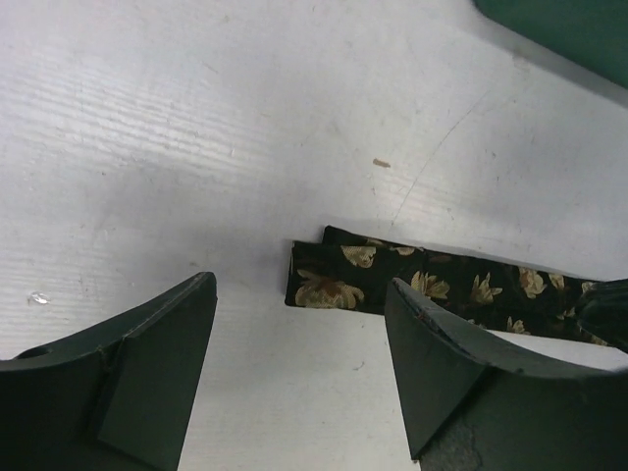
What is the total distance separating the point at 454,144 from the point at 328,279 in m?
0.130

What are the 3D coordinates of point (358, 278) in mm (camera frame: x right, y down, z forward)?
(24, 20, 202)

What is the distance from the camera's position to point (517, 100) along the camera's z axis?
26.7cm

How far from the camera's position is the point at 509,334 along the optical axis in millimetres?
300

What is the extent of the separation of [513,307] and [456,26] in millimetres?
196

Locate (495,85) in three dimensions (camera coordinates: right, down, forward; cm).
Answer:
(12.3, -10.4, 25.7)

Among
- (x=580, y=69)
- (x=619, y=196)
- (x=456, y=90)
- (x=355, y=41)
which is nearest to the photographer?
(x=355, y=41)

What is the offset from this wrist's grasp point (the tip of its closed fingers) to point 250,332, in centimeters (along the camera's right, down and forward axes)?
(-3.0, 3.5, 7.1)

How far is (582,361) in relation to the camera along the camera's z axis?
0.342 m

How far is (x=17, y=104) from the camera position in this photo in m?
0.164

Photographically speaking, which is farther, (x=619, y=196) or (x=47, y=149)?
(x=619, y=196)

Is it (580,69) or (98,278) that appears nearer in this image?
(98,278)

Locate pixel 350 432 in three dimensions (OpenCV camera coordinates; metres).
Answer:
(0.026, 0.129, 0.258)

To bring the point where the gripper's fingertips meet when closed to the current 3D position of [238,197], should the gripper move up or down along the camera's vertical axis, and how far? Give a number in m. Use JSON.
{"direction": "up", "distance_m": 0.040}

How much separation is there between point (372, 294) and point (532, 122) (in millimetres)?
184

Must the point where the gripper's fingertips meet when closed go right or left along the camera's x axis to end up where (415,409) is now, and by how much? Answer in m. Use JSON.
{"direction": "right", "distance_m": 0.033}

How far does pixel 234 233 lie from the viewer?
20.8cm

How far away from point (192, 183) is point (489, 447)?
17.2 cm

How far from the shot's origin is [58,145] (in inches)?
6.76

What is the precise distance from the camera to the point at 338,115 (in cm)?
21.9

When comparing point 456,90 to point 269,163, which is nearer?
point 269,163

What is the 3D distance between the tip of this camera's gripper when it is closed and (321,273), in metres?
0.052

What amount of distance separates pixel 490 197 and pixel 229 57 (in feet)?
0.640

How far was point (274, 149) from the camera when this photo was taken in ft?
0.685

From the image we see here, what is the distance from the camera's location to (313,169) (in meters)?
0.219

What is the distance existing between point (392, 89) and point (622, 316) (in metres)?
0.163

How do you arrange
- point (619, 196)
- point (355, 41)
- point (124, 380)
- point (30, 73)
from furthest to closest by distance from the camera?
1. point (619, 196)
2. point (355, 41)
3. point (30, 73)
4. point (124, 380)
